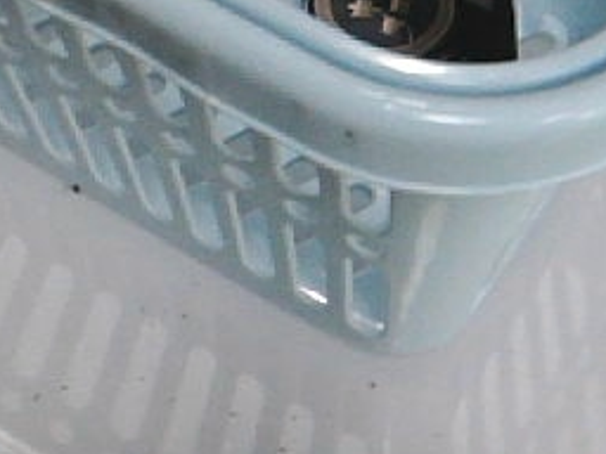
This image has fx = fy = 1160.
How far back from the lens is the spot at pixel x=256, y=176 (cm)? 29.8 cm
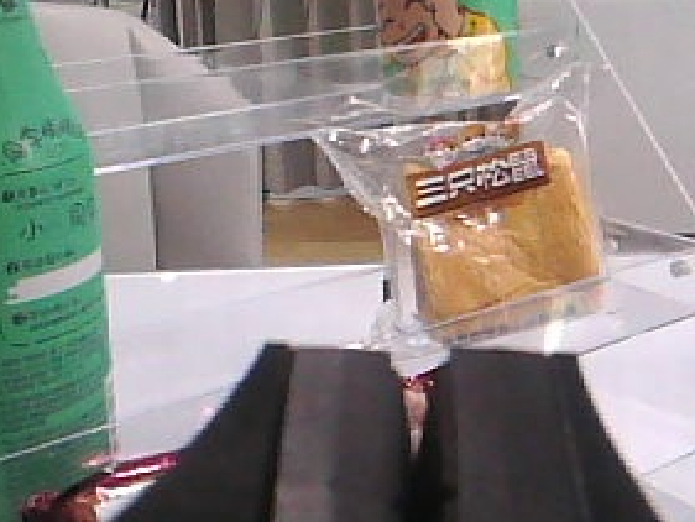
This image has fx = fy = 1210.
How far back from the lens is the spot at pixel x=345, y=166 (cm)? 48.4 cm
